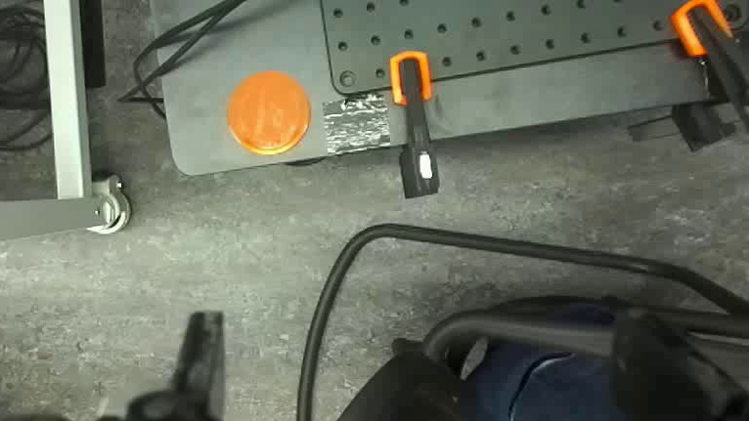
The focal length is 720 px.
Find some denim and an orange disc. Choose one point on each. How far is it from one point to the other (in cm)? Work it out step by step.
Denim: pixel (557, 419), depth ≈ 70.9 cm
Orange disc: pixel (268, 114), depth ≈ 60.9 cm
Offset in the image plane ≈ 40.2 cm
Depth offset = 70.9 − 60.9 = 10.0 cm
Straight-line distance = √(offset in the image plane² + depth offset²) = √(40.2² + 10.0²) = 41.4 cm
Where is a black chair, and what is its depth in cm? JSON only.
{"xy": [395, 408], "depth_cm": 44.7}
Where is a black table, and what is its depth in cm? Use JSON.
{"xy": [201, 107], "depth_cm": 62.8}
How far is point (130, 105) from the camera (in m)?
1.39
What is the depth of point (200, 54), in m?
0.62
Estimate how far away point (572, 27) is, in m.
0.56
